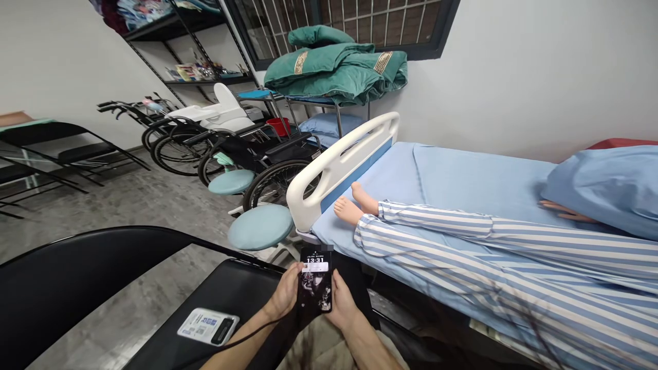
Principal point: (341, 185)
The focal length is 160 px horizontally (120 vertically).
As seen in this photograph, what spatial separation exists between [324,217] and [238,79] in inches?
89.57

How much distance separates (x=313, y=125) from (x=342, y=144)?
1097 millimetres

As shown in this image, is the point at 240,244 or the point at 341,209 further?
the point at 240,244

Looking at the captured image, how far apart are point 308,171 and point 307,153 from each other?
90.5cm

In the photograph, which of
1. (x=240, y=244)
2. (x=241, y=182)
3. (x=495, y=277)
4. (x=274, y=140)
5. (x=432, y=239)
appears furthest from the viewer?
(x=274, y=140)

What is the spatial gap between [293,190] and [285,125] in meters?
1.494

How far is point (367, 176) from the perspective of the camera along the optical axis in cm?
76.1

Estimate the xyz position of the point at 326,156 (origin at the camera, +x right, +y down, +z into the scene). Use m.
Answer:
(-0.045, -0.115, 0.483)

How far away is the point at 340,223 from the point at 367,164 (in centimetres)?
40.1

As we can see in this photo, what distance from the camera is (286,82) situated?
1105mm

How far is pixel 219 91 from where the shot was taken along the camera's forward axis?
116.4cm

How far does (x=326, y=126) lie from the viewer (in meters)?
1.378

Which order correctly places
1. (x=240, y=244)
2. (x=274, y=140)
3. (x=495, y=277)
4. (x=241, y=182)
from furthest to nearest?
(x=274, y=140) → (x=241, y=182) → (x=240, y=244) → (x=495, y=277)

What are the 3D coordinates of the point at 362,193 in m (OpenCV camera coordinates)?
(0.071, 0.032, 0.525)

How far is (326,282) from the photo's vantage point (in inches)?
14.54

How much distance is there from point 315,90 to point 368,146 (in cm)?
70.5

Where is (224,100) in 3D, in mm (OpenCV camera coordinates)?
(-879, -838, 1196)

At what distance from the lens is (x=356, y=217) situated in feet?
1.599

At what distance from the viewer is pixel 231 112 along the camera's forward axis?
44.76 inches

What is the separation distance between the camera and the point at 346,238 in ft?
1.761

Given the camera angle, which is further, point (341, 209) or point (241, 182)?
point (241, 182)

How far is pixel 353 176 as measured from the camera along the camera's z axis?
686 mm
